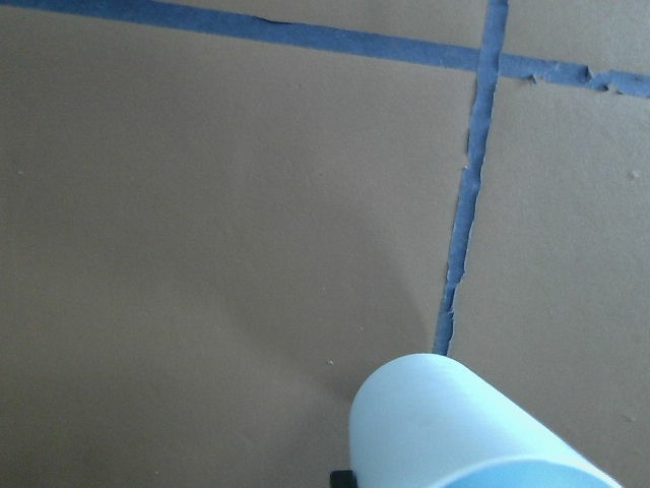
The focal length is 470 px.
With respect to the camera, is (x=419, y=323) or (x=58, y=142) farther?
(x=419, y=323)

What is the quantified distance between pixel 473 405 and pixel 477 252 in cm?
9.0

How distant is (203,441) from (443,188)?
0.536 feet

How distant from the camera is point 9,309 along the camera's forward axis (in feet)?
0.673

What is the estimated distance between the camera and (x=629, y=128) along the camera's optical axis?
22.0 cm

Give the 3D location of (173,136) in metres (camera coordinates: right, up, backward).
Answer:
(-0.065, 0.047, -0.201)

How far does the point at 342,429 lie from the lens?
23.0cm

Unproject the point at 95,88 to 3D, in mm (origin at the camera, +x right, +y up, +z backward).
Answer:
(-95, 65, -195)

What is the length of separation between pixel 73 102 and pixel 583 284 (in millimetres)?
245

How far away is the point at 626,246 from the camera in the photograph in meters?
0.230

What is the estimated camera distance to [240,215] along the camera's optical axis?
209mm

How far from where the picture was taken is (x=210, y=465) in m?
0.226

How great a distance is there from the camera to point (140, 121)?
19.9 cm

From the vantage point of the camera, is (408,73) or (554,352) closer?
(408,73)

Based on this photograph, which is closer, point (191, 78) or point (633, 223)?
point (191, 78)

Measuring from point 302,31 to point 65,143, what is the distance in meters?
0.110

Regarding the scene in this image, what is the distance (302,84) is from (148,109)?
0.065 meters

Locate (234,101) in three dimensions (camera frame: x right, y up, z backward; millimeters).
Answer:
(-39, 62, -201)

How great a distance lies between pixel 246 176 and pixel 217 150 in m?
0.016

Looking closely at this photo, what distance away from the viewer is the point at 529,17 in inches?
8.16

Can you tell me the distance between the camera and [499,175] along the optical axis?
0.713 ft
